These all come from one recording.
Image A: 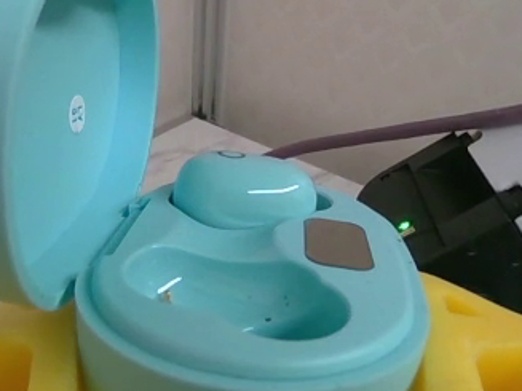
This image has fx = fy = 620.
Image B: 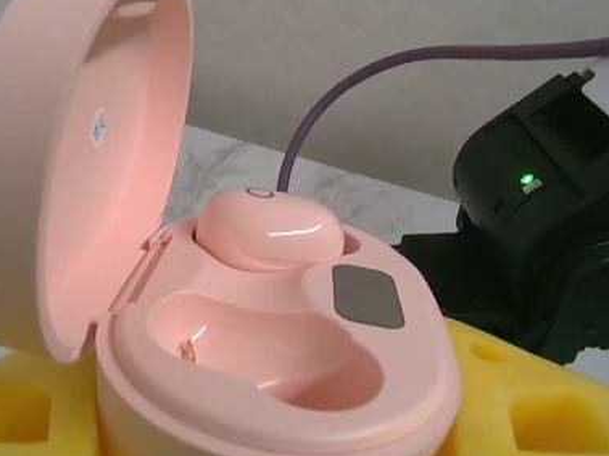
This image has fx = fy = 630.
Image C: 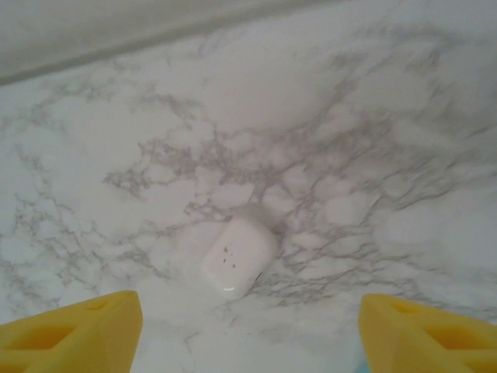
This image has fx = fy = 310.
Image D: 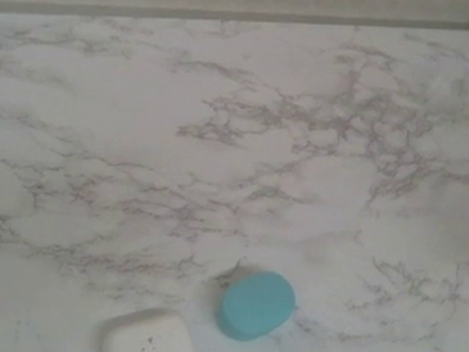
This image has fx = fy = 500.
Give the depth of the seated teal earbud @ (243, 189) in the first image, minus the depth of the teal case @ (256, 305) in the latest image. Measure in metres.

-0.277

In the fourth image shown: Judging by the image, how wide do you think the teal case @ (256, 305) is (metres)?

0.041

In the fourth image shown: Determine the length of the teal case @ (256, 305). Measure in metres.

0.062

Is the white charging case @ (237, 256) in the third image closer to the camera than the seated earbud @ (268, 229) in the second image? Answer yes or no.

no

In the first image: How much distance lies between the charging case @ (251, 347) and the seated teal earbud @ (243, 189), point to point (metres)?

0.032

